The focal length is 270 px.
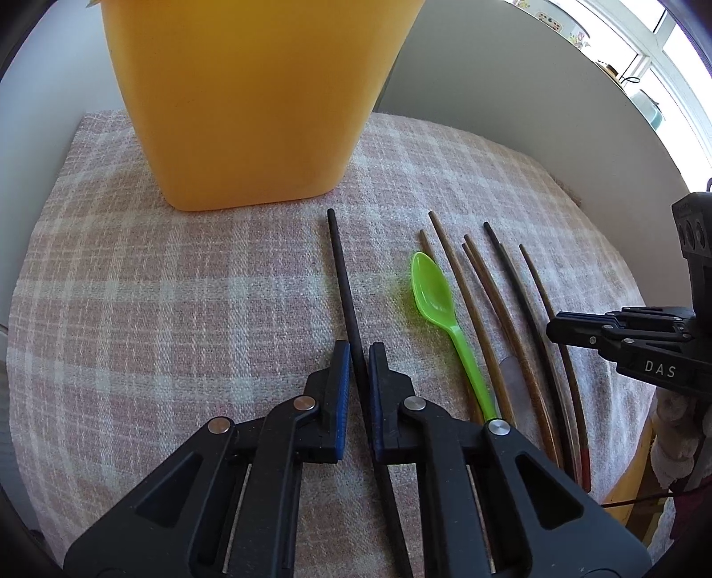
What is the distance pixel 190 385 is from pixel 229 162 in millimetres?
101

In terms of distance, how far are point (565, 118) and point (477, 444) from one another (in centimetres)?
40.8

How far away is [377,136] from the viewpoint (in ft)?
0.669

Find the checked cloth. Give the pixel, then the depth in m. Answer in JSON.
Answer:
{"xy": [133, 289], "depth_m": 0.106}

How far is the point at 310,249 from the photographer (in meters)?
0.142

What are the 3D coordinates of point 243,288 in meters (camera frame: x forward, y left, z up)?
(0.123, 0.053, -0.003)

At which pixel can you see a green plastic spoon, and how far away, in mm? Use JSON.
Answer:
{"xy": [438, 306], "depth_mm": 135}

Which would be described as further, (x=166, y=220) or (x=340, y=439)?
(x=166, y=220)

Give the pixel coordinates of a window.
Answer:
[641,53]

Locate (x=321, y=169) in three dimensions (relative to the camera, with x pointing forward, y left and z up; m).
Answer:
(0.136, 0.018, 0.059)

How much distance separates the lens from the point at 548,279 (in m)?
0.185

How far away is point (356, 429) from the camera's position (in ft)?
0.356

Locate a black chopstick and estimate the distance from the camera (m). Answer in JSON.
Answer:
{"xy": [342, 271], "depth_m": 0.138}

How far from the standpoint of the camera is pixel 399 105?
366 millimetres

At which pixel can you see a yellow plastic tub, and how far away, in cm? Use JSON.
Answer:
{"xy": [249, 98], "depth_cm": 8.0}

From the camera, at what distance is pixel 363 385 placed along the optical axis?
0.380 feet

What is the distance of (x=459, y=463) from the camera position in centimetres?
5.2

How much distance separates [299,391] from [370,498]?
6.1 cm

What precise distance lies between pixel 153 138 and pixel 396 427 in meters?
0.141

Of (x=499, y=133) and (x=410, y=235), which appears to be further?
(x=499, y=133)

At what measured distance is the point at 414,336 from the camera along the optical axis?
135 millimetres

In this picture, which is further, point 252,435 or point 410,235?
point 410,235
